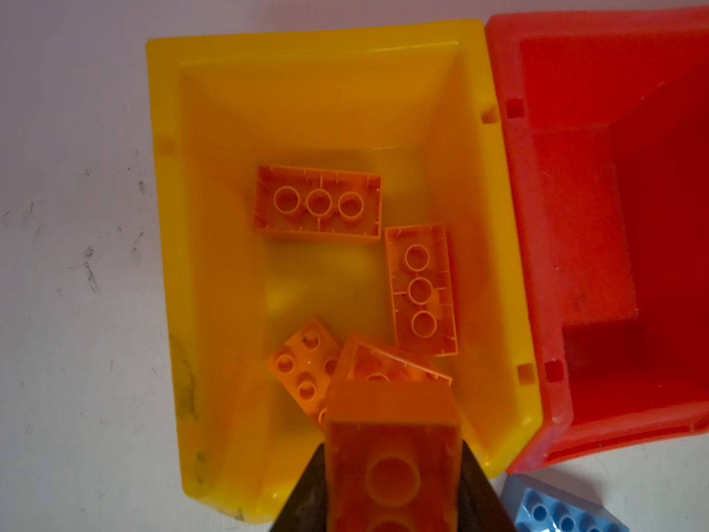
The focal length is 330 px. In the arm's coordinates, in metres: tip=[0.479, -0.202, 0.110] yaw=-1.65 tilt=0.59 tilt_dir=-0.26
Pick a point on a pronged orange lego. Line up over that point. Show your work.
Pronged orange lego: pixel (393, 424)
Spot straight below the gripper: (384, 463)
Error right in the picture ≈ -0.002 m
Error up in the picture ≈ 0.019 m
Picture right, in the arm's axes = (cos(yaw), sin(yaw)) = (cos(-1.65), sin(-1.65)) = (-0.079, -0.997)
Picture up, in the arm's axes = (-sin(yaw), cos(yaw)) = (0.997, -0.079)
Move = error right × picture right + error up × picture up = -0.002 × (-0.079, -0.997) + 0.019 × (0.997, -0.079) = (0.019, 0.000) m
New position = tip + move = (0.479, -0.202) + (0.019, 0.000) = (0.498, -0.202) m
Distance to move = √(0.019² + 0.000²) = 0.019 m
Already lined up (within 0.02 m)? 0.019 < 0.02, so yes
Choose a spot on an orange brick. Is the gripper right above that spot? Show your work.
Orange brick: pixel (318, 205)
Spot straight below the gripper: (384, 463)
Error right in the picture ≈ -0.026 m
Error up in the picture ≈ 0.094 m
Picture right, in the arm's axes = (cos(yaw), sin(yaw)) = (cos(-1.65), sin(-1.65)) = (-0.079, -0.997)
Picture up, in the arm's axes = (-sin(yaw), cos(yaw)) = (0.997, -0.079)
Move = error right × picture right + error up × picture up = -0.026 × (-0.079, -0.997) + 0.094 × (0.997, -0.079) = (0.096, 0.018) m
New position = tip + move = (0.479, -0.202) + (0.096, 0.018) = (0.575, -0.184) m
Distance to move = √(0.096² + 0.018²) = 0.098 m
Lined up (within 0.02 m)? 0.098 ≥ 0.02, so no
